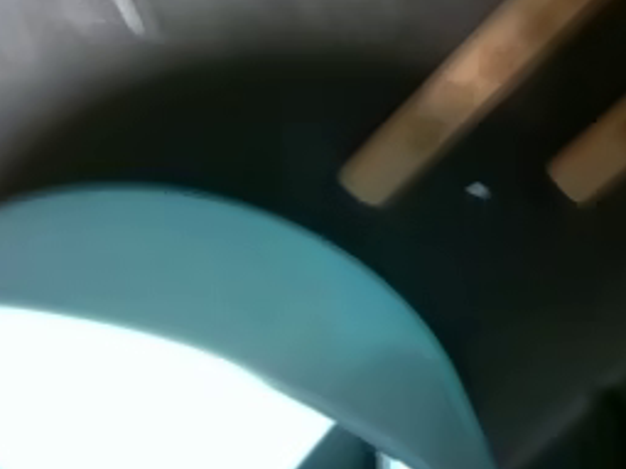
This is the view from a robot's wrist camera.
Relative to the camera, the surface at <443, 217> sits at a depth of 0.114 meters.
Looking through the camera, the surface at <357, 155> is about 0.112 meters away.
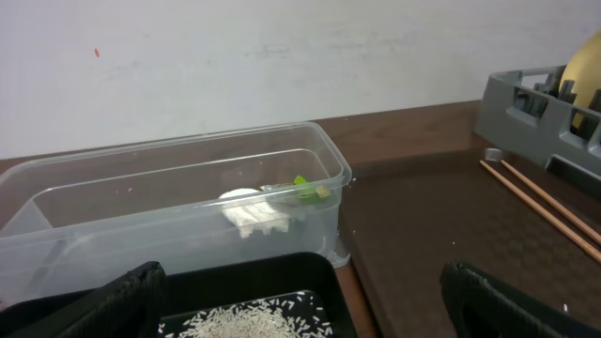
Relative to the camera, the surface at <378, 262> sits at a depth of 0.304 meters.
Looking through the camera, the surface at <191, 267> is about 0.270 meters away.
